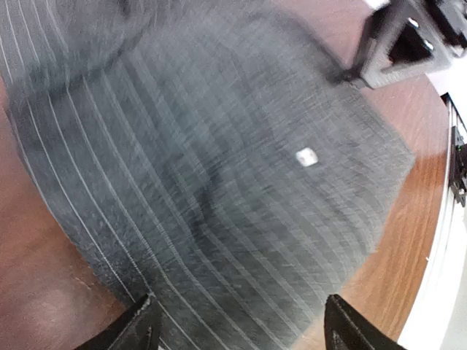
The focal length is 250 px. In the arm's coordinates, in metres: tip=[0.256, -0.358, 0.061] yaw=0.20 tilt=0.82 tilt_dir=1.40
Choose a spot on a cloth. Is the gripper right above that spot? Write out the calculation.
Cloth: at (163, 116)
Going straight down, the gripper lands at: (214, 295)
Error right in the picture ≈ -0.040 m
Error up in the picture ≈ 0.117 m
Picture right, in the arm's axes = (cos(yaw), sin(yaw)) = (cos(0.20), sin(0.20)) = (0.980, 0.199)
Picture up, in the arm's axes = (-sin(yaw), cos(yaw)) = (-0.199, 0.980)
Move = error right × picture right + error up × picture up = -0.040 × (0.980, 0.199) + 0.117 × (-0.199, 0.980) = (-0.062, 0.107) m
Target = tip + move = (0.256, -0.358) + (-0.062, 0.107) = (0.194, -0.251) m
Length of the move = √((-0.062)² + 0.107²) = 0.124 m
Lined up (within 0.02 m)? 0.124 ≥ 0.02, so no
